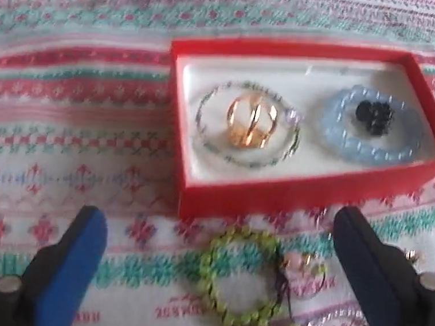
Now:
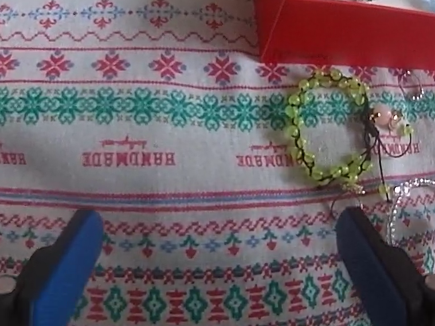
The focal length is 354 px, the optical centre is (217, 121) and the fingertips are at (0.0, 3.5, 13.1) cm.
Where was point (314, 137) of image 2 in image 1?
[228, 287]
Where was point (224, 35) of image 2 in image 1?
[143, 198]
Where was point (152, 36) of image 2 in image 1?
[78, 202]
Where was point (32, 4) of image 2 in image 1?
out of view
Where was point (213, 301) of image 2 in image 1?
out of view
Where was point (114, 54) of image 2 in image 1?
[46, 219]
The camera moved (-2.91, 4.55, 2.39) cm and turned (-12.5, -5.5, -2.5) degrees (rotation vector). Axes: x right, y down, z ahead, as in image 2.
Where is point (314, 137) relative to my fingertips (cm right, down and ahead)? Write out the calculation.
Same point in image 1: (228, 287)
Lens distortion: too large to triangulate
Depth ~ 17.7 cm
Right of the camera ~ 5.0 cm
Down from the camera ~ 0.8 cm
From the fingertips = (right, down, depth) - fingertips = (5.0, 0.8, 17.7) - (0.0, 3.5, 13.1) = (5.0, -2.7, 4.6) cm
Between the fingers? no
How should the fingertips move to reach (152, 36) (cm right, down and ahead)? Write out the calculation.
Same point in image 1: (78, 202)
Lens distortion: too large to triangulate
Depth ~ 18.0 cm
Right of the camera ~ -3.4 cm
Down from the camera ~ -4.5 cm
From the fingertips = (right, down, depth) - fingertips = (-3.4, -4.5, 18.0) - (0.0, 3.5, 13.1) = (-3.4, -8.0, 4.9) cm
Between the fingers? no
